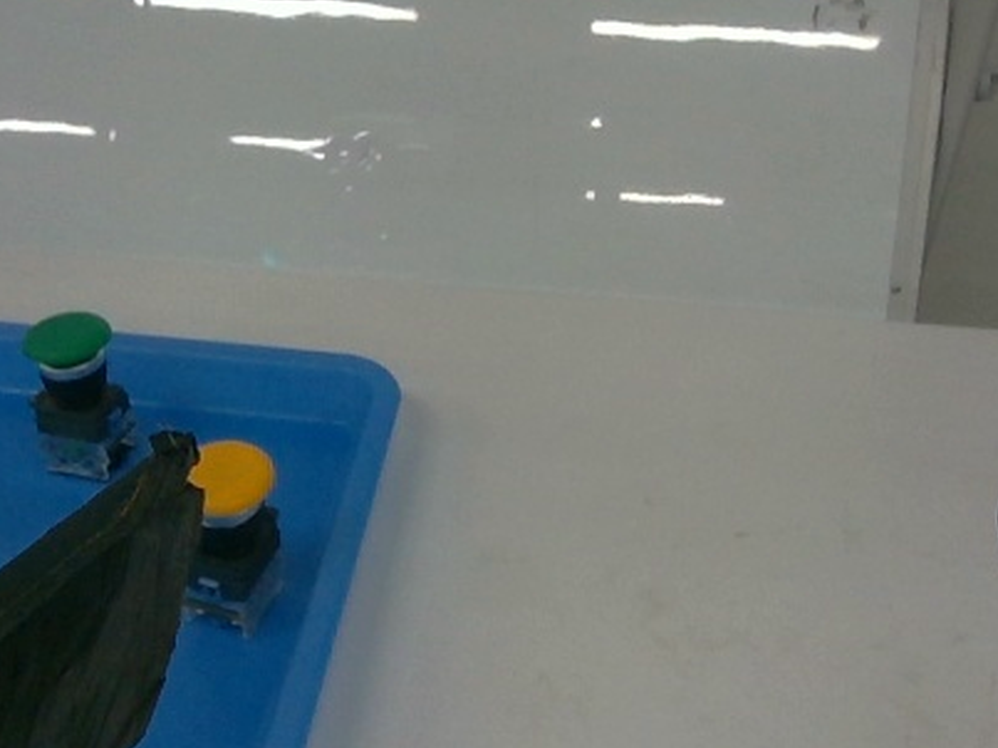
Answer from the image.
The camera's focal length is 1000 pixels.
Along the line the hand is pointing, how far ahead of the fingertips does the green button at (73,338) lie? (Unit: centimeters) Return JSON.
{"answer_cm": 29.2}
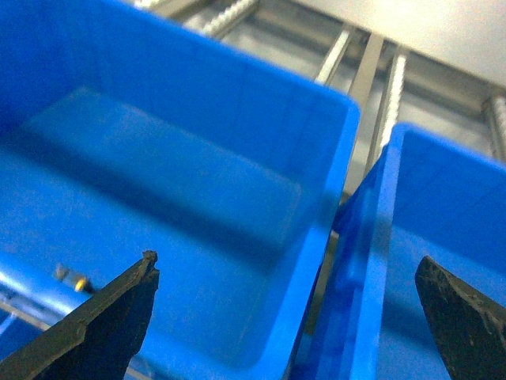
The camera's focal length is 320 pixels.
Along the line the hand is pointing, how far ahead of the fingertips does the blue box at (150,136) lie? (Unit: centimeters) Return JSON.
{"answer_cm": 38.0}
